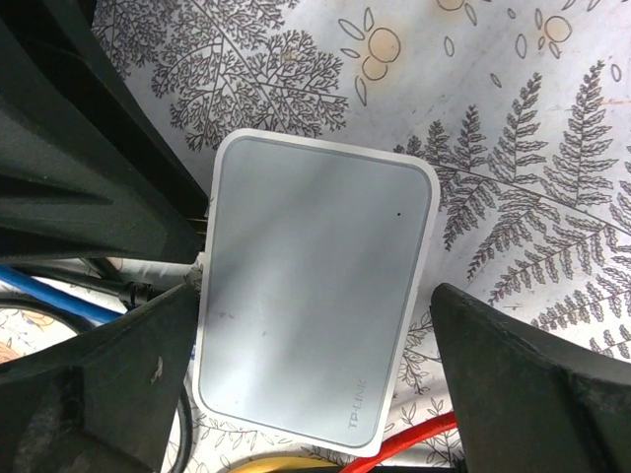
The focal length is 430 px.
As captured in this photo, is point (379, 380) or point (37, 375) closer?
point (37, 375)

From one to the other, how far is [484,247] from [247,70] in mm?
102

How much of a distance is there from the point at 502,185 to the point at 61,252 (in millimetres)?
140

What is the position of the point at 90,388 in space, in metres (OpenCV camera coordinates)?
(-0.041, 0.028, 0.077)

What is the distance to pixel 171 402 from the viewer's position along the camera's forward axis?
11.9 centimetres

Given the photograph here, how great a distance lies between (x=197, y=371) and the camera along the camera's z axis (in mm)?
149

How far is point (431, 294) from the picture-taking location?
0.153 meters

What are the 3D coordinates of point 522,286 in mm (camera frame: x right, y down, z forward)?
(72, 17, 147)

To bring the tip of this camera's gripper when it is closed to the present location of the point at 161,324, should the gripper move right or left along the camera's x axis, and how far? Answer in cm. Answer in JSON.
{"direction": "left", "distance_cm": 4.1}

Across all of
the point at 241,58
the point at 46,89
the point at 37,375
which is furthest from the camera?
the point at 241,58

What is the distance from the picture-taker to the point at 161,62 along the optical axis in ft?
0.499

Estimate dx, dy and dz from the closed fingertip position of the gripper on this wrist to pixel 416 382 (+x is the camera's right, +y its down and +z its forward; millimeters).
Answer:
(39, 36, 12)

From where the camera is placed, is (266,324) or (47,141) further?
(266,324)

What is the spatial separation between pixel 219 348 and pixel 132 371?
0.052 meters

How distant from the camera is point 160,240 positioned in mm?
133

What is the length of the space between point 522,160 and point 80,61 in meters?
0.134

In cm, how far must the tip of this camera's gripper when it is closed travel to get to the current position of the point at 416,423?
6.8

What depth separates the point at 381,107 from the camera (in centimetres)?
14.3

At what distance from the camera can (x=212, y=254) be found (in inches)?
5.52

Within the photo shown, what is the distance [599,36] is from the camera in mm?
128

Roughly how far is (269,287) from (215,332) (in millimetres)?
26

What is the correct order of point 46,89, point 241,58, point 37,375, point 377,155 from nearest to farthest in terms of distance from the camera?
1. point 37,375
2. point 46,89
3. point 377,155
4. point 241,58

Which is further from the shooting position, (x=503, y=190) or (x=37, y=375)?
(x=503, y=190)

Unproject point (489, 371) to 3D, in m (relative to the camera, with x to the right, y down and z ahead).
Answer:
(0.040, 0.031, 0.098)

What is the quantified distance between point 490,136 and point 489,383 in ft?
0.263

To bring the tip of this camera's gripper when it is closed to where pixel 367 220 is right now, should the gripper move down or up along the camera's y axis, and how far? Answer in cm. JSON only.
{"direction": "up", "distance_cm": 2.5}

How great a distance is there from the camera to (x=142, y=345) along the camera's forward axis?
10.1 centimetres
